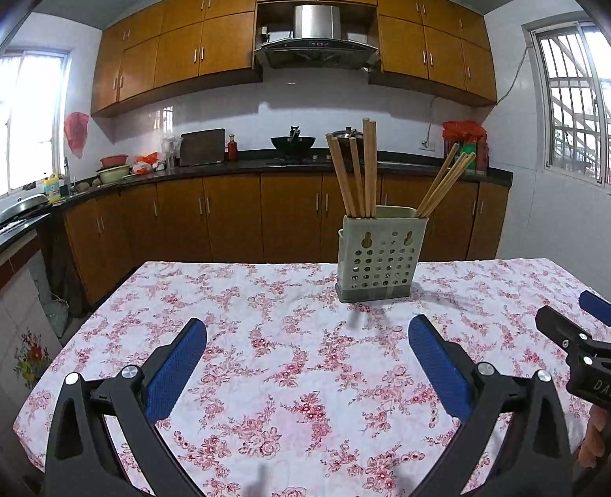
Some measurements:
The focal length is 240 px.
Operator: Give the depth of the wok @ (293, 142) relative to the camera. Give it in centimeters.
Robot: 146.4 centimeters
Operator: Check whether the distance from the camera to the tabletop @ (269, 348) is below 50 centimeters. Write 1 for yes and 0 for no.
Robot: 1
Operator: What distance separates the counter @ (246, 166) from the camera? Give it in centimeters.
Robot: 146.1 centimeters
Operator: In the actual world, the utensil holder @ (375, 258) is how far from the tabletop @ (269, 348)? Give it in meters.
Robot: 0.196 meters
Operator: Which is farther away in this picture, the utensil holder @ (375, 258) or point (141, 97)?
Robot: Point (141, 97)
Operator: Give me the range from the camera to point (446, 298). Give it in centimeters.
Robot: 37.6 centimeters
